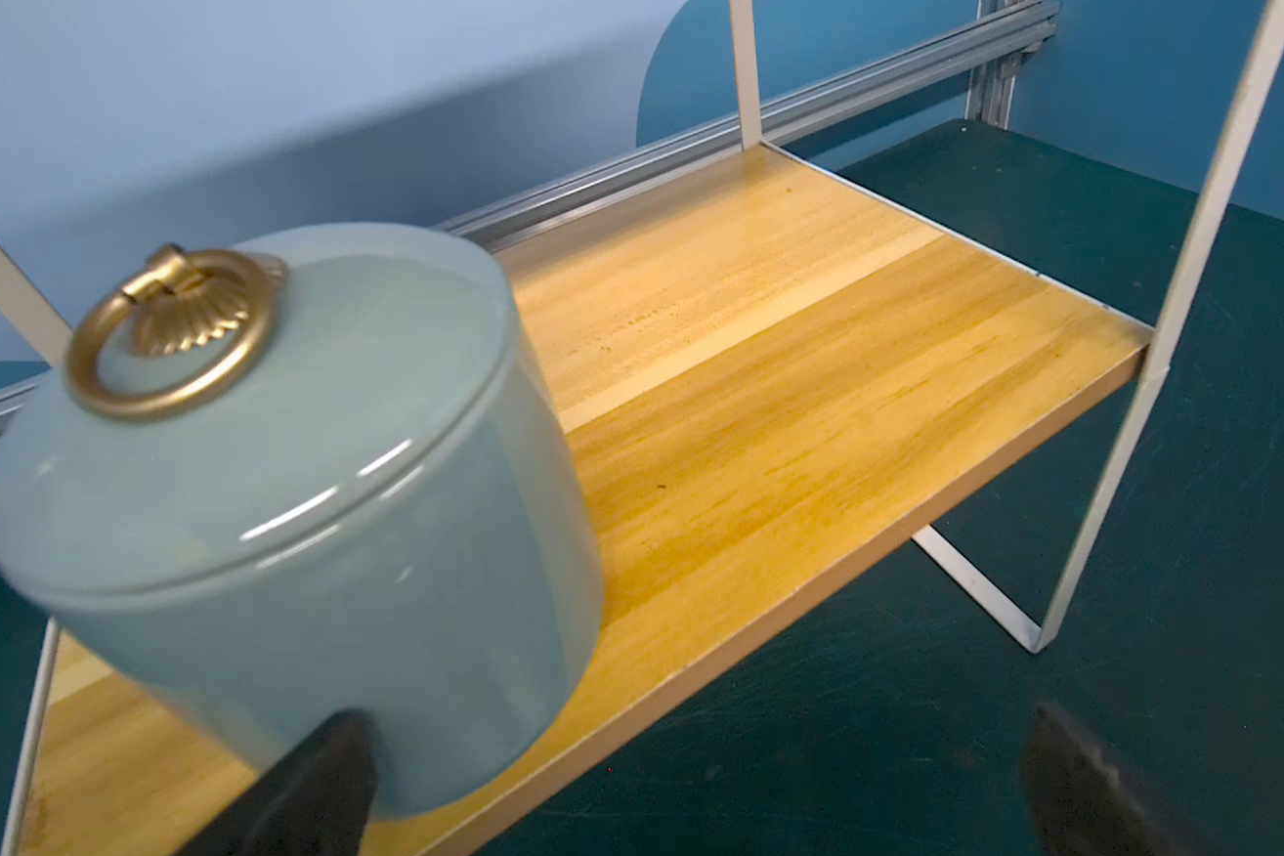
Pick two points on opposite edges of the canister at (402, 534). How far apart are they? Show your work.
True span ≈ 9.2 cm
Edge pixels: (93, 310), (586, 668)
Span in pixels = √((586 - 93)² + (668 - 310)²) = 609 px
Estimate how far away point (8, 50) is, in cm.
34.4
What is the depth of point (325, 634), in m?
0.08
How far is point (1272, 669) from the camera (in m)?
0.26
